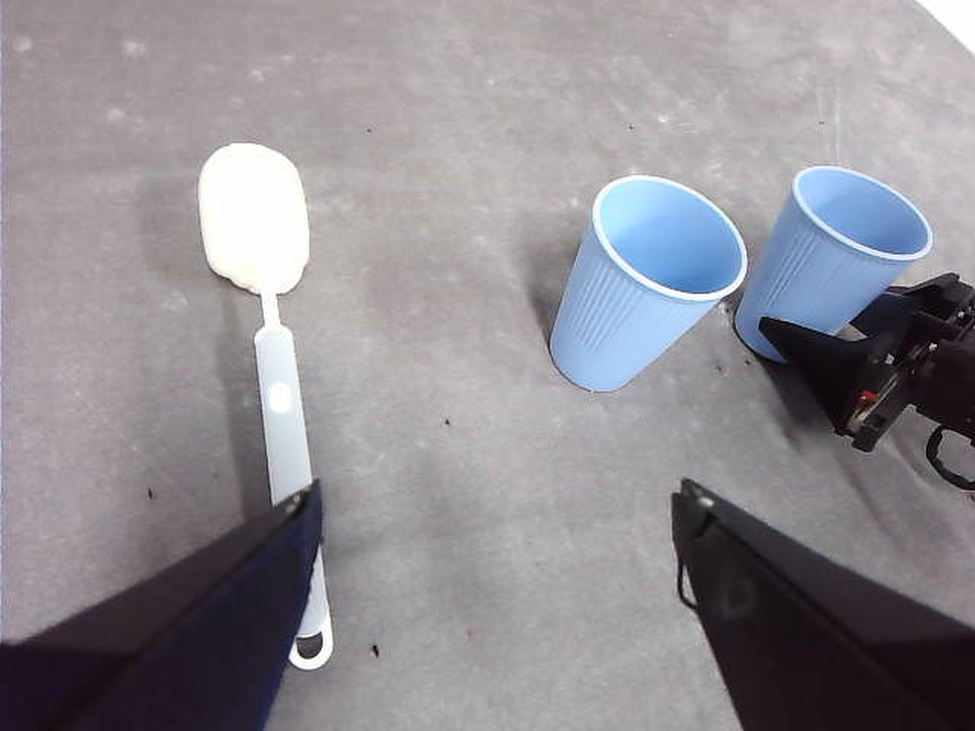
1. Setting something down next to the handle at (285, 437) but not between the handle and the cup, which side of the handle should it go, left or right?
A) right
B) left
B
2. If you had to point to where the cup is, would you point left or right of centre?
A) right
B) left
A
3. Viewing this photo on a small screen that starts at the top and scrolls down, which of the handle or the cup comes into view last?
A) the cup
B) the handle
B
4. Should a planner that only sees the left half of the picture be able to grasp the handle?
A) yes
B) no
A
